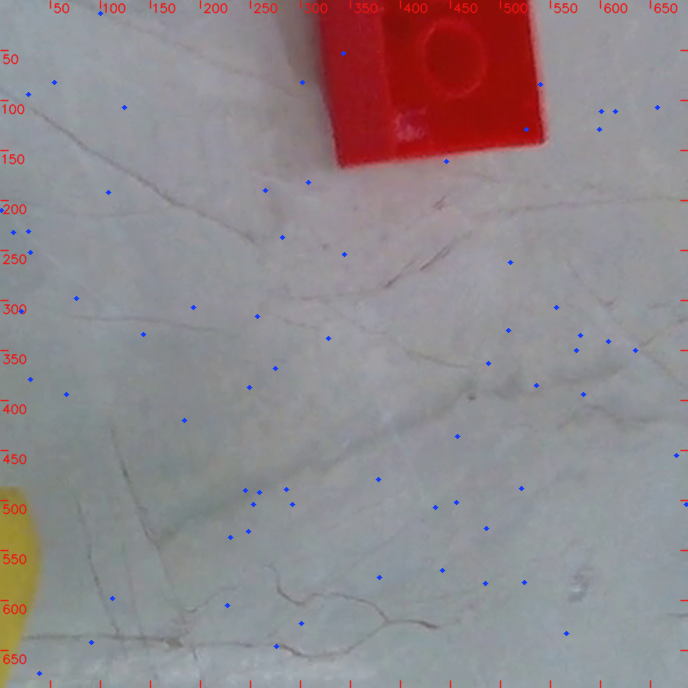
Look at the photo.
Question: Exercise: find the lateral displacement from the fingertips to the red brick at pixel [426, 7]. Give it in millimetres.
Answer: 8 millimeters to the right or so.

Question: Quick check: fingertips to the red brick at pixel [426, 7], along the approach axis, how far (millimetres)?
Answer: Estimated 63 millimeters.

